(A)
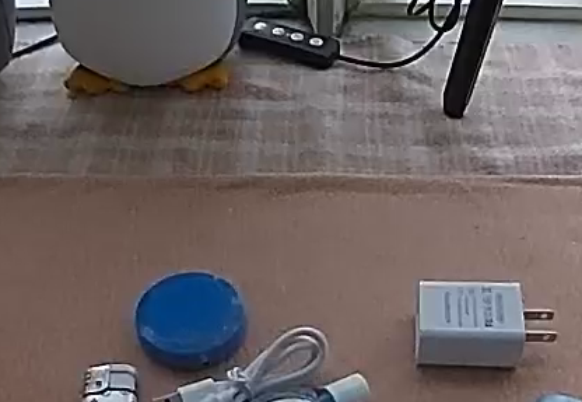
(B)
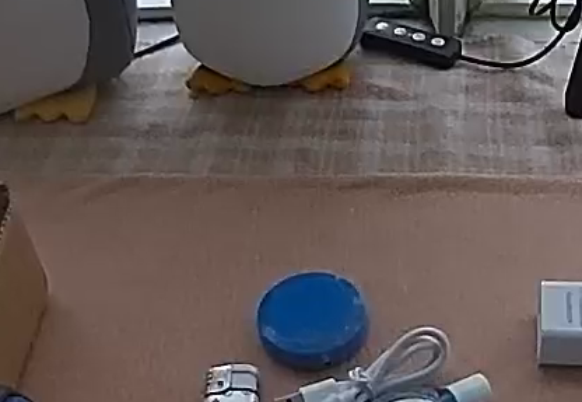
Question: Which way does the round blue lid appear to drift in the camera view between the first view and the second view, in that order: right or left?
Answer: right

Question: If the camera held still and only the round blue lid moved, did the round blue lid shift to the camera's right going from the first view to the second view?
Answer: yes

